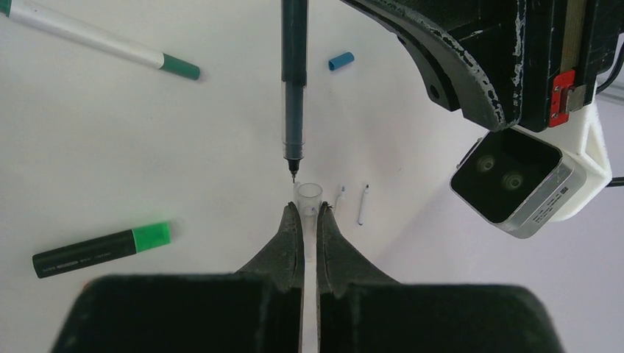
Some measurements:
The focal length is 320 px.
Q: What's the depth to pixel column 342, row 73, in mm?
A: It's roughly 377 millimeters from the lens.
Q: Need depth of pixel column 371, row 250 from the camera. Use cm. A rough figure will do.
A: Roughly 66 centimeters.
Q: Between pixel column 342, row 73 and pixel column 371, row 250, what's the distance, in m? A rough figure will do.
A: Somewhere around 0.41 meters.
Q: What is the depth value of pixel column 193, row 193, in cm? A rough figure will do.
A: That's 33 centimeters.
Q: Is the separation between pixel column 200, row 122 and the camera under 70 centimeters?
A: Yep
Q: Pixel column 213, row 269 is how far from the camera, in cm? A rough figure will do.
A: Pixel column 213, row 269 sits about 40 centimeters away.
